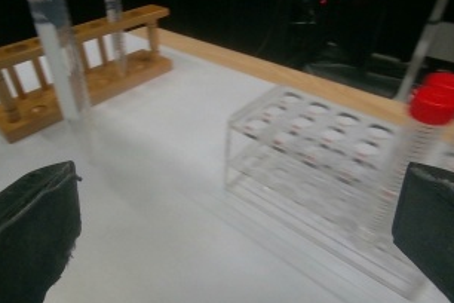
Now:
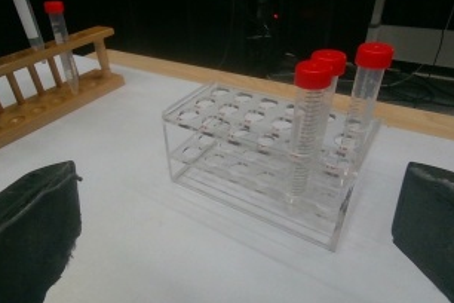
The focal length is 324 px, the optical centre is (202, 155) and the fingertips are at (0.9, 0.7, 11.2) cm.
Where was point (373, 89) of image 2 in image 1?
out of view
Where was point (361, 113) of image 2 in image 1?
out of view
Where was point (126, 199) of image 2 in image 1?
[176, 205]
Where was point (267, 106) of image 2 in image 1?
[347, 122]
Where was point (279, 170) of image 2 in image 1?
[354, 196]
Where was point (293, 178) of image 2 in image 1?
[374, 214]
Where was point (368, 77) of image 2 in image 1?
out of view
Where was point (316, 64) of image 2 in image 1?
[439, 94]
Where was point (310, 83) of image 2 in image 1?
[429, 117]
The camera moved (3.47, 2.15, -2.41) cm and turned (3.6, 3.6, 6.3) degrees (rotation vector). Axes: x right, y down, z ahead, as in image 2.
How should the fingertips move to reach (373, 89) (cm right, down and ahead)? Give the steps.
Match in image 1: out of view, so can't triangulate
Depth by eye ≈ 21.4 cm
Right of the camera = (x - centre x) · depth / focal length = (373 - 202) · 21.4 / 324 = 11.3 cm
Down from the camera = (y - centre y) · depth / focal length = (89 - 155) · 21.4 / 324 = -4.4 cm
From the fingertips = (right, down, depth) - fingertips = (11.3, -4.4, 21.4) - (0.9, 0.7, 11.2) = (10.4, -5.1, 10.2) cm
Between the fingers? no
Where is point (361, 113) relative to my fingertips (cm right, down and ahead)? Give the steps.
Match in image 1: out of view, so can't triangulate
Depth by eye ≈ 22.5 cm
Right of the camera = (x - centre x) · depth / focal length = (361 - 202) · 22.5 / 324 = 11.0 cm
Down from the camera = (y - centre y) · depth / focal length = (113 - 155) · 22.5 / 324 = -2.9 cm
From the fingertips = (right, down, depth) - fingertips = (11.0, -2.9, 22.5) - (0.9, 0.7, 11.2) = (10.1, -3.6, 11.3) cm
Between the fingers? no
